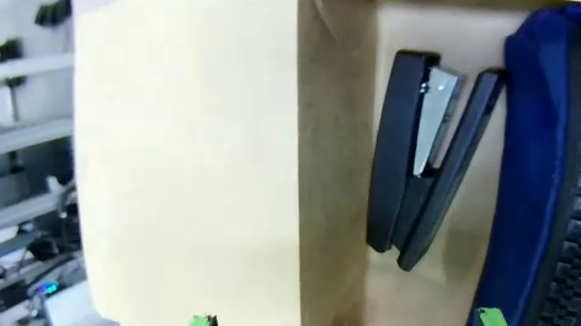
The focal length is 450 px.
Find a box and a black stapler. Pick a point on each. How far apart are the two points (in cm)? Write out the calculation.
Box: at (229, 80), depth ≈ 20.2 cm
Black stapler: at (421, 165), depth ≈ 24.4 cm
Offset in the image plane ≈ 10.5 cm
Depth offset = 24.4 - 20.2 = 4.2 cm
Straight-line distance = sqrt(offset in the image plane^2 + depth offset^2) = sqrt(10.5^2 + 4.2^2) = 11.3 cm
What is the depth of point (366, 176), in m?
0.268
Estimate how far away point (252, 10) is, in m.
0.183
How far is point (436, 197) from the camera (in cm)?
24.1
